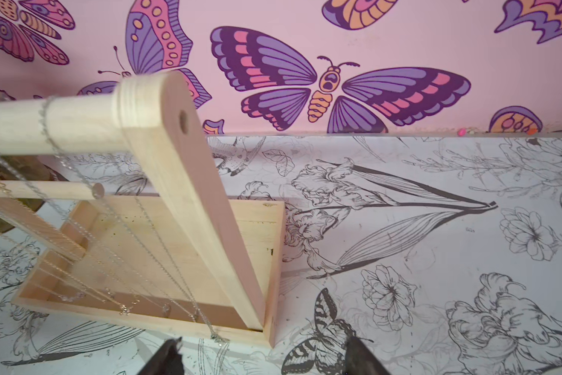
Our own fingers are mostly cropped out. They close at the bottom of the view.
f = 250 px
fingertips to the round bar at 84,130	93 mm
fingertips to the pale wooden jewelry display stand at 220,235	49 mm
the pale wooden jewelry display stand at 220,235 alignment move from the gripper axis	left: 20 mm, up: 24 mm
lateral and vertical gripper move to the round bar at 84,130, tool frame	left: 55 mm, up: 73 mm
